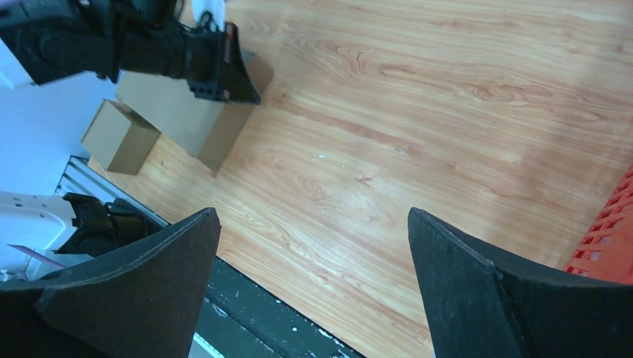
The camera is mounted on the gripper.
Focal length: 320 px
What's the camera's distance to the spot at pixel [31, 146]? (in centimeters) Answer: 65.5
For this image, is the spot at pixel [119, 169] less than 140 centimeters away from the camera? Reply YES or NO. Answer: YES
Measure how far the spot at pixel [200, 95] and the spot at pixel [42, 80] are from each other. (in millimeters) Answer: 170
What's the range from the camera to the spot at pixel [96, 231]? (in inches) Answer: 18.4
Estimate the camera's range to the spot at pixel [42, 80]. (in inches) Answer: 11.2
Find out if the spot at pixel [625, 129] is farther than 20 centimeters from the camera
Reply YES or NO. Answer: YES
